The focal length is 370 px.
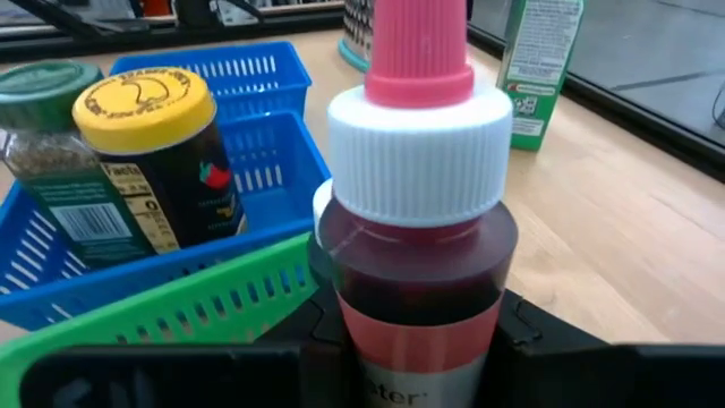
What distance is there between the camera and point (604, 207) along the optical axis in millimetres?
254

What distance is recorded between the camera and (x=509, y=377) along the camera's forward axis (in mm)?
60

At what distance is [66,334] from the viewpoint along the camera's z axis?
0.122 meters

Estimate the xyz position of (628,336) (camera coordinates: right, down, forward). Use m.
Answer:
(0.131, 0.064, 0.181)

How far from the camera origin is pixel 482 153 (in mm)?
43

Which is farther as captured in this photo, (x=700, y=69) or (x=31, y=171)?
(x=700, y=69)

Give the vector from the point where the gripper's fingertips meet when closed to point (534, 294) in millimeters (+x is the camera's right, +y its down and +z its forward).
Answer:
(82, 28, 91)

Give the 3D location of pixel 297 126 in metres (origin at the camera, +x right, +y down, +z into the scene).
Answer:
(-0.043, -0.052, 0.230)

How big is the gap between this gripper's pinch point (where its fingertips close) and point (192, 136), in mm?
95

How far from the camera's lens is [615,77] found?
2375 mm

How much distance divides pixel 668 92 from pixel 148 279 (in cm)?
294.3

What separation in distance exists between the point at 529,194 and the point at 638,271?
0.271 feet

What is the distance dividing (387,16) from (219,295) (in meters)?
0.132

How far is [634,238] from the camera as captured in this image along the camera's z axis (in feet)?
0.759

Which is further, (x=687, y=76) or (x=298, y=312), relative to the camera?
(x=687, y=76)

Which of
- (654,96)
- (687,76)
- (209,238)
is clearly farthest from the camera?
(687,76)

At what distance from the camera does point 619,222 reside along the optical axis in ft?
0.798

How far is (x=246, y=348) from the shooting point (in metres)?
0.035

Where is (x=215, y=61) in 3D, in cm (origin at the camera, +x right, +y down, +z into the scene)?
(-14.1, -13.8, 34.2)

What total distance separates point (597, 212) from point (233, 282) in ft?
0.785

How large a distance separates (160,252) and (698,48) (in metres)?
3.964

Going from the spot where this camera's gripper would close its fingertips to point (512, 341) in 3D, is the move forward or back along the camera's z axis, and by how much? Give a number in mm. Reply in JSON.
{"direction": "back", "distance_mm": 50}

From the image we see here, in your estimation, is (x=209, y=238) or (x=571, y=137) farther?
(x=571, y=137)

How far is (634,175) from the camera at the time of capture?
0.285 metres

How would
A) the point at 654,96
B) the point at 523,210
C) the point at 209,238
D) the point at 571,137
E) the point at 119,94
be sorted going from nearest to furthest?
the point at 119,94, the point at 209,238, the point at 523,210, the point at 571,137, the point at 654,96

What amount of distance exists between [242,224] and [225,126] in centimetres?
7.8

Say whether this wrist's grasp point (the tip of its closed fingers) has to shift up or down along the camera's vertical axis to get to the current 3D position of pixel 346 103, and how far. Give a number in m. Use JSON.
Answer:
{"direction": "up", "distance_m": 0.032}
